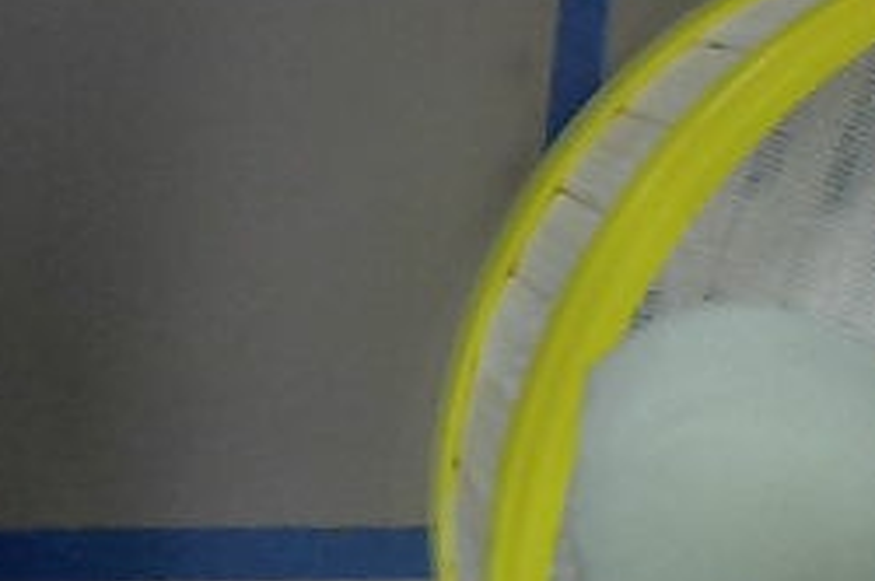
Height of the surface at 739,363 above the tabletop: 13.6 cm.
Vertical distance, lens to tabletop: 29.1 cm.
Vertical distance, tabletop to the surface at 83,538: 0.0 cm.
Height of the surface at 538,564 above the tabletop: 6.2 cm.
